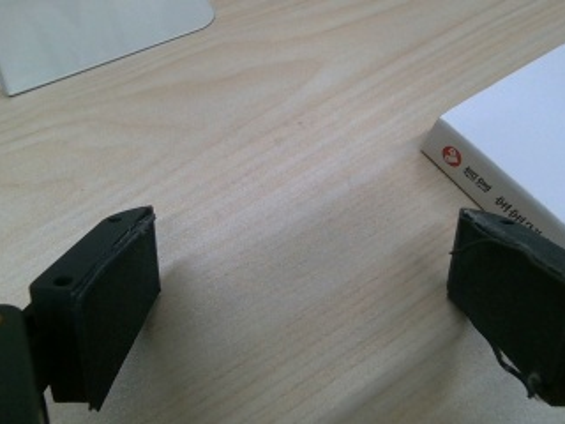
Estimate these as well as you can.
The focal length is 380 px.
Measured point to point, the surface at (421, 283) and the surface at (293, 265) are 3.4 cm apart.
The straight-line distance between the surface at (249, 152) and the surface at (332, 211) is 3.3 cm.
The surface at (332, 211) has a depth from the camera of 11.4 cm.
